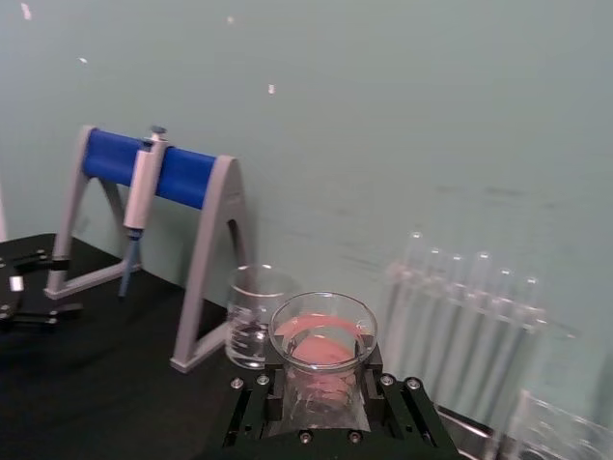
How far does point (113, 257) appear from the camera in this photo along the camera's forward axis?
0.769 metres

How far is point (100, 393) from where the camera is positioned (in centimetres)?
43.4

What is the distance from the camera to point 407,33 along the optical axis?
408 mm

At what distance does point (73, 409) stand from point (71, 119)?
572 mm

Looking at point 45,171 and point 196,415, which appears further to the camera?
point 45,171

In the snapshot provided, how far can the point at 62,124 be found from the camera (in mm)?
763

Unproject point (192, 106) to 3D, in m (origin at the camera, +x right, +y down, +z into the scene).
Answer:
(-0.176, -0.190, 0.585)

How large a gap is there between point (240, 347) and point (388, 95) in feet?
1.190

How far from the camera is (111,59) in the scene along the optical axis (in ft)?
2.137

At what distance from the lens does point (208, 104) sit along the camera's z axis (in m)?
0.568

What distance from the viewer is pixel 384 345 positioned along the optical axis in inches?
19.72

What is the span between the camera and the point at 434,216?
437mm

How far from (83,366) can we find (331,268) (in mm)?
339

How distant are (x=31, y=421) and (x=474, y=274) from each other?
19.42 inches

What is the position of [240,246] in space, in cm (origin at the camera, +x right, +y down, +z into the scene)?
(-9.2, 2.4, 53.2)

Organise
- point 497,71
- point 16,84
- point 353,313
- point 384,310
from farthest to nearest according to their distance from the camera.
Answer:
point 16,84
point 384,310
point 497,71
point 353,313

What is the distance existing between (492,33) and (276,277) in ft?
1.284

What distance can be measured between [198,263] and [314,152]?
20.4 cm

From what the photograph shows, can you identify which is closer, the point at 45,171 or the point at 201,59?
the point at 201,59

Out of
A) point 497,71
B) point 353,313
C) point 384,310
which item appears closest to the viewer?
point 353,313

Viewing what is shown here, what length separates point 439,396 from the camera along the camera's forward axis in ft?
1.579

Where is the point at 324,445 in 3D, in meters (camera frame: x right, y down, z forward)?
(0.005, 0.057, 0.100)
